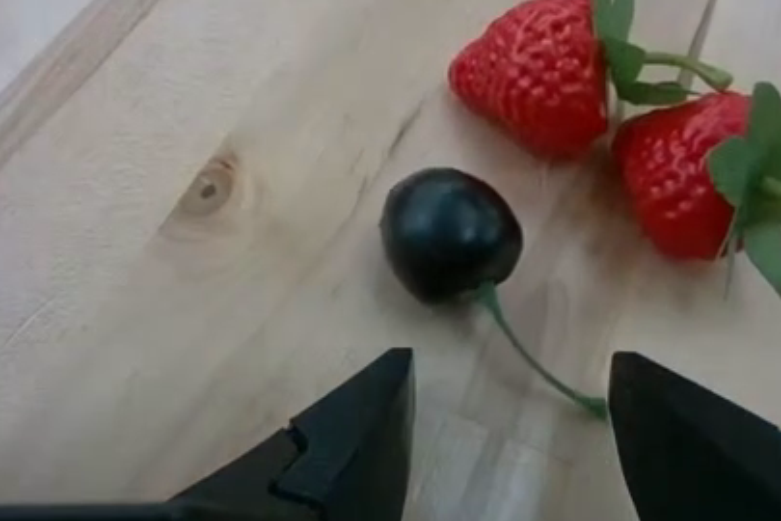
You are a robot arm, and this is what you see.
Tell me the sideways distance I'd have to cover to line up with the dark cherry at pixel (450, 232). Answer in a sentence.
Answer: To line the gripper up with the dark cherry at pixel (450, 232), it needs to move 1.2 cm left.
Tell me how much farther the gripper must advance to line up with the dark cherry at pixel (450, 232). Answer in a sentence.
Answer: Along the tool axis, the dark cherry at pixel (450, 232) sits beyond the tool tip by 1.6 cm.
